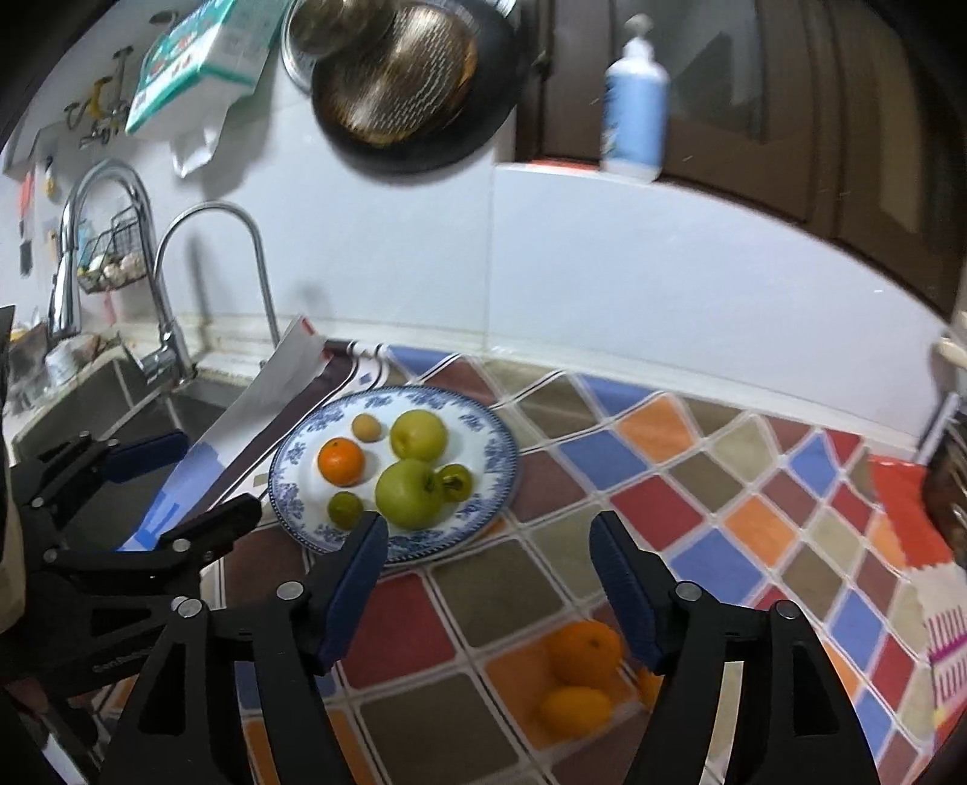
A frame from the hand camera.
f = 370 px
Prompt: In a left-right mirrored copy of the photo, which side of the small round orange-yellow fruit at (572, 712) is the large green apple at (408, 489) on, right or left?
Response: Right

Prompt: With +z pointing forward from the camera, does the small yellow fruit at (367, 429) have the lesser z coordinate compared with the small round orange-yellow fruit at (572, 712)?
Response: No

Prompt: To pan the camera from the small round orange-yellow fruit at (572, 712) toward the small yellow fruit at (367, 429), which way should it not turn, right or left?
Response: Right

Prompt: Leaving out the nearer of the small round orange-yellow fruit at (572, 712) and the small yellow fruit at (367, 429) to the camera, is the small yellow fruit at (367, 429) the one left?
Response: Yes

